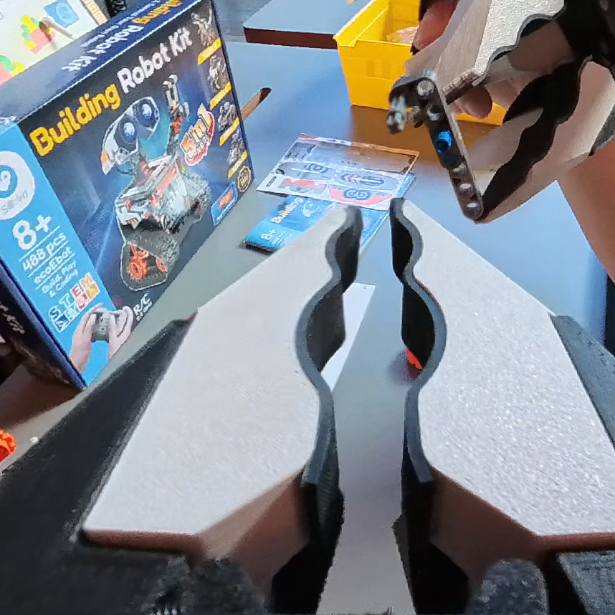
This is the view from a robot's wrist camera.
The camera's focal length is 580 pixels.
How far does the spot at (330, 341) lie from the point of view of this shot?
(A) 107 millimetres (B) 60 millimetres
A
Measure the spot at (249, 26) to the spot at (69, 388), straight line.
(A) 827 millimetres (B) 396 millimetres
A
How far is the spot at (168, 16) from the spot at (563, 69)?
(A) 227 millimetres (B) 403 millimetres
B
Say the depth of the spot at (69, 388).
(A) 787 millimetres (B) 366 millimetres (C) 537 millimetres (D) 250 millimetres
C
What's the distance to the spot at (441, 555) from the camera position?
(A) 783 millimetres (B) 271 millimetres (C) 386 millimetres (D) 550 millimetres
C
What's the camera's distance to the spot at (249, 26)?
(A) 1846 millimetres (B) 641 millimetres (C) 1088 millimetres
C
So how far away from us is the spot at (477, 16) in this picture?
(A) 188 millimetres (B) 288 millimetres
A
